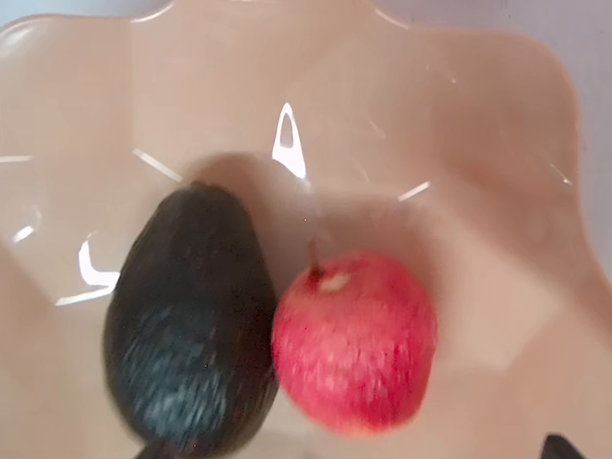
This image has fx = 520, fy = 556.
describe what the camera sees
A dark avocado and a red apple sit side by side in a glossy peach-colored bowl.
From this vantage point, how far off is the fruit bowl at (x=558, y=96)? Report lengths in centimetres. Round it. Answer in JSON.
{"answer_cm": 14}
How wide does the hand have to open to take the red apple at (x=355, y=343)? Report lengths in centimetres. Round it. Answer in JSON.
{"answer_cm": 5}
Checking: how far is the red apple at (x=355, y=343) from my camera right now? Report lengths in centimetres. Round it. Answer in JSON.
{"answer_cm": 16}
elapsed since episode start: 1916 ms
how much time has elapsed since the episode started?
1916 ms have elapsed since the episode started.
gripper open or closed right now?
It looks open, with the dark tips at the bottom edge set well apart.
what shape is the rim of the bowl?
wavy, scalloped
